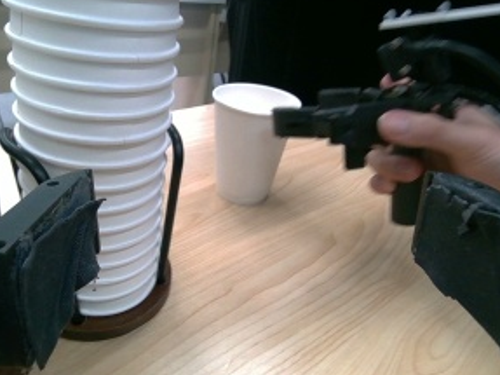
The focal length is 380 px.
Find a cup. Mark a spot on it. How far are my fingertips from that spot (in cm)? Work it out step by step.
Where the fingertips would meet: pixel (249, 208), depth ~ 11.4 cm
Cup: pixel (250, 143), depth ~ 36.2 cm
Forward = object depth - fingertip depth = 36.2 - 11.4 = 24.8 cm
Right of the fingertips ~ 2.2 cm
Down from the fingertips ~ -4.5 cm
Straight-line distance = sqrt(forward**2 + right**2 + down**2) = sqrt(24.8**2 + 2.2**2 + (-4.5)**2) = 25.3 cm
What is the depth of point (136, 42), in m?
0.173
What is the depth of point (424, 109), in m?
0.265
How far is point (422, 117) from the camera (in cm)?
25.4
